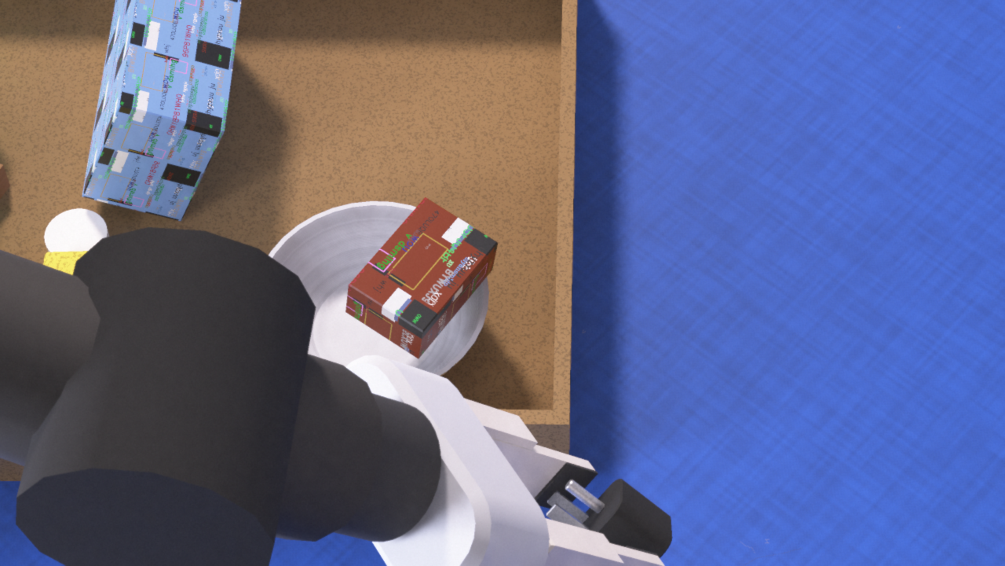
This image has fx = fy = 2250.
depth of the surface at 173,542: 28in
the box @ 421,277 distance from lens: 51in
the charger @ 615,516 depth value: 36in
the charger @ 615,516 / the box @ 421,277 distance: 16in
the surface at 275,245 / the surface at 360,462 distance: 23in
the surface at 360,462 depth: 30in
depth to the surface at 422,471: 31in
